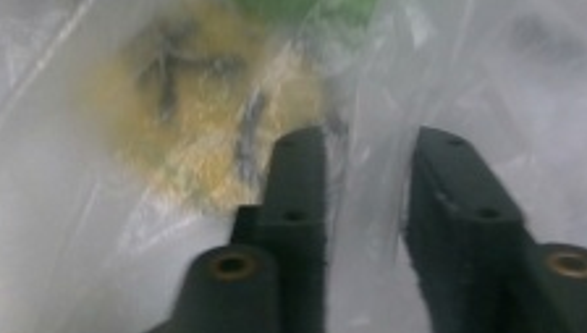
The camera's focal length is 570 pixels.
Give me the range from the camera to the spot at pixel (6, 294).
about 0.170 metres
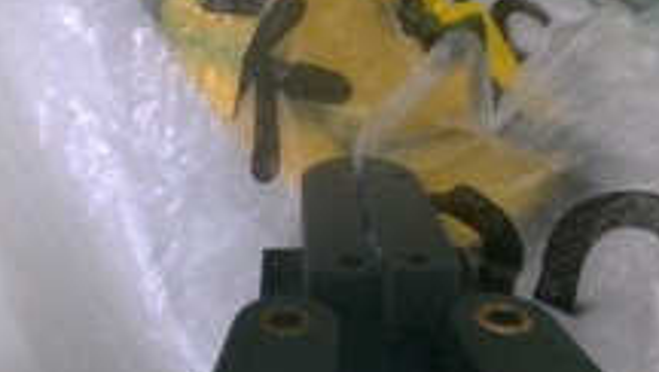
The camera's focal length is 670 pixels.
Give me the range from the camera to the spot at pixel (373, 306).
about 0.078 metres
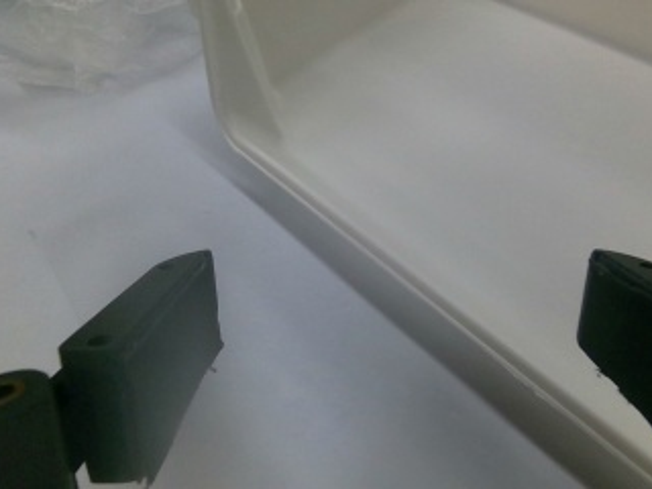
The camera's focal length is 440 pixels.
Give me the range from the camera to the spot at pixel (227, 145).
about 0.226 metres
